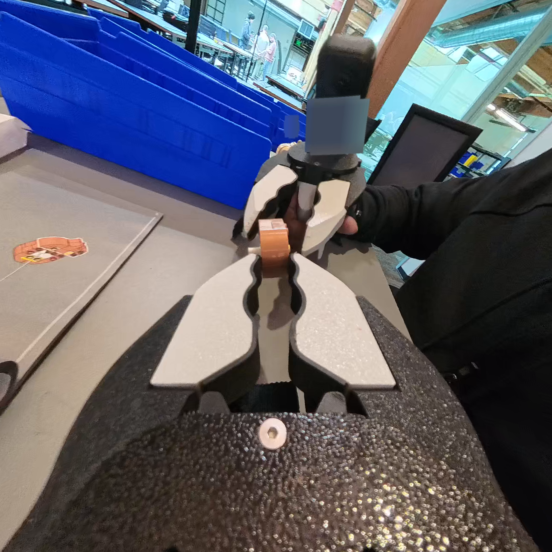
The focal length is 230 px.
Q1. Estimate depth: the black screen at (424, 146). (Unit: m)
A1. Roughly 0.788 meters.

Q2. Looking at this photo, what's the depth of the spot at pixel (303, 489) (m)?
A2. That's 0.042 meters.

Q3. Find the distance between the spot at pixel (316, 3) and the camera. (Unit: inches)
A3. Approximately 178.6 inches.

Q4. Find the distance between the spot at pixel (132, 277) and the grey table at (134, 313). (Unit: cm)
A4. Just about 3.6 centimeters.

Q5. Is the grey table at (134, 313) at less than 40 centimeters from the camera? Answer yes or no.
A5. Yes.

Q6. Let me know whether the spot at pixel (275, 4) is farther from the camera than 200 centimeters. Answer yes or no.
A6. Yes.

